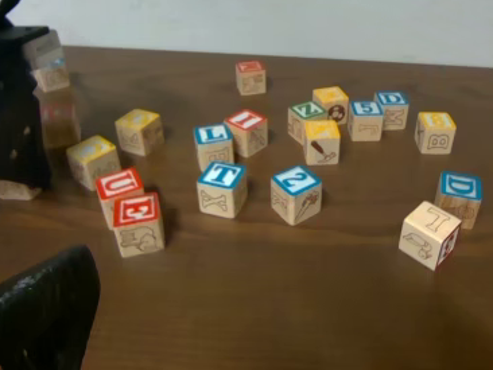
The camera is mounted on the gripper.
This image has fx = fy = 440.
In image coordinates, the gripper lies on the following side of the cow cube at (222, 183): right.
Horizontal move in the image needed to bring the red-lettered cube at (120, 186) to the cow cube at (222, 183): right.
